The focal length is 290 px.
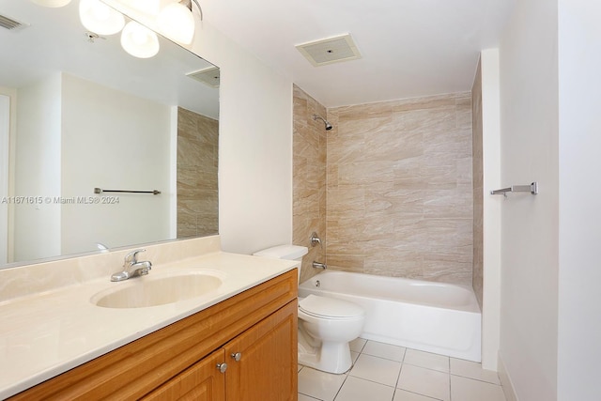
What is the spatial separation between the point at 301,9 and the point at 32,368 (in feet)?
5.79

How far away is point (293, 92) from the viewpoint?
2574mm

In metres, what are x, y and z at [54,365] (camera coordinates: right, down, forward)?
(-0.48, 0.32, 0.56)

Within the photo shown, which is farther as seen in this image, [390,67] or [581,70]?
[390,67]

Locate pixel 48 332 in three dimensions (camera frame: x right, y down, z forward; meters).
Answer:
(-0.61, 0.32, 0.70)

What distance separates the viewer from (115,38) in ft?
4.09

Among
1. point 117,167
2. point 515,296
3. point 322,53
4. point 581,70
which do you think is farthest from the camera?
point 322,53

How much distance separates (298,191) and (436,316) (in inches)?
59.1

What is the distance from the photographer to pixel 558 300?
969 mm

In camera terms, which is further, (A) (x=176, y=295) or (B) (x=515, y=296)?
(B) (x=515, y=296)

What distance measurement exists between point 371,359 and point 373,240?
1.26m

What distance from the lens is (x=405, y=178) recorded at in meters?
2.99

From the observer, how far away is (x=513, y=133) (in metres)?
1.60

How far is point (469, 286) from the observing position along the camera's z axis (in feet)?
8.77

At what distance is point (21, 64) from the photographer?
0.97 m

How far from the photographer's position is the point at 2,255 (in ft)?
2.99

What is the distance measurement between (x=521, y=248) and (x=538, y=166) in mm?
471

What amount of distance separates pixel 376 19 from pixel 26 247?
1910mm

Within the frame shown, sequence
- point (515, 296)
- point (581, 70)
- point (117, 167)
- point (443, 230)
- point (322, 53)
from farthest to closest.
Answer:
point (443, 230) > point (322, 53) > point (515, 296) > point (117, 167) > point (581, 70)

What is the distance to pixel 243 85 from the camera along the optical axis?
195 centimetres

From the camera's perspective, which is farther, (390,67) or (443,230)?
(443,230)

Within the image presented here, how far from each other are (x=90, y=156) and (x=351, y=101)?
8.36ft

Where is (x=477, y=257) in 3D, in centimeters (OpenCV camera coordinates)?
(143, 46, 234)
